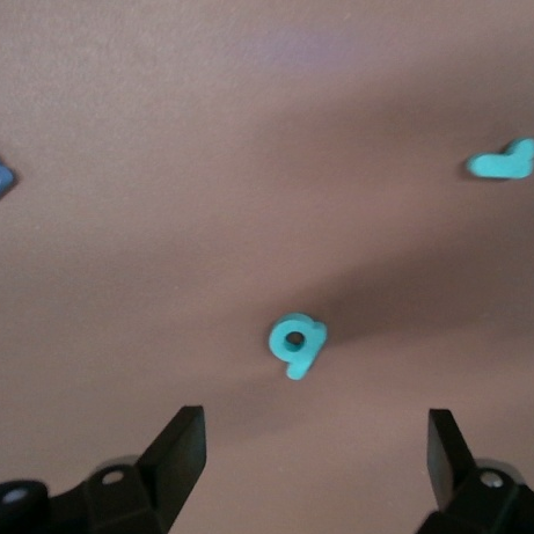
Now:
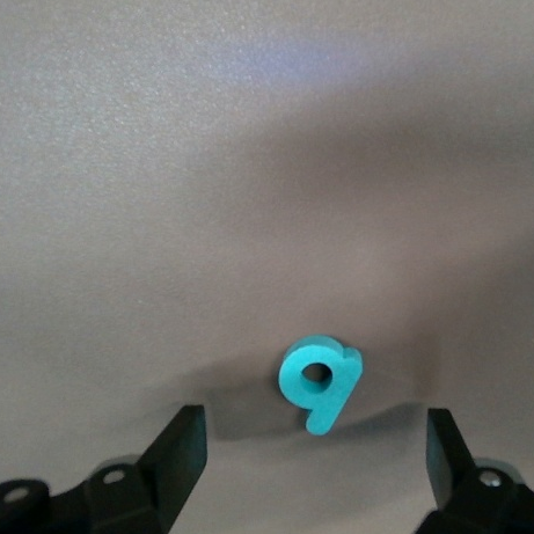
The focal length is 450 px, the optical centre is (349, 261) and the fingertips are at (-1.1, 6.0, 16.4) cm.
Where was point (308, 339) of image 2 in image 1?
[291, 316]
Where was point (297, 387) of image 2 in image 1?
[281, 347]
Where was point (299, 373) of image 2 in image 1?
[283, 338]
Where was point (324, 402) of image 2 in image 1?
[299, 358]
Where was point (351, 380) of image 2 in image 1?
[318, 344]
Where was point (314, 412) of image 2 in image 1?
[292, 365]
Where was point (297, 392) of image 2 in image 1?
[281, 350]
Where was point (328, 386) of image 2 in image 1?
[302, 347]
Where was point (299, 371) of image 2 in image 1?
[283, 337]
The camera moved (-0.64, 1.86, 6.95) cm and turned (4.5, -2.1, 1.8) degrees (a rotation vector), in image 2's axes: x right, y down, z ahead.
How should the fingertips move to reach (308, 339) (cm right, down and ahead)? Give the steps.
Same point in image 1: (291, 316)
Lens distortion: small, but there's too little parallax to triangulate reliably
Estimated depth: about 14.7 cm
Right of the camera = (x - centre x) * depth / focal length = (308 - 349) * 14.7 / 450 = -1.3 cm
Down from the camera = (y - centre y) * depth / focal length = (339 - 261) * 14.7 / 450 = 2.5 cm
From the fingertips = (right, down, depth) - fingertips = (-1.3, 2.5, 14.7) - (-1.1, 6.0, 16.4) = (-0.2, -3.5, -1.7) cm
Between the fingers? no
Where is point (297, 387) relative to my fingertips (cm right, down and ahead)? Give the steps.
Same point in image 1: (281, 347)
Lens distortion: small
With the camera's turn undone = (281, 347) rotated by (-4.5, 2.1, -1.8) degrees = (300, 386)
Disparity in x = 300 - 297 = 3 px, too small to triangulate
Estimated depth: about 14.7 cm
Right of the camera = (x - centre x) * depth / focal length = (297 - 349) * 14.7 / 450 = -1.7 cm
Down from the camera = (y - centre y) * depth / focal length = (387 - 261) * 14.7 / 450 = 4.1 cm
From the fingertips = (right, down, depth) - fingertips = (-1.7, 4.1, 14.7) - (-1.1, 6.0, 16.4) = (-0.6, -1.9, -1.7) cm
Between the fingers? no
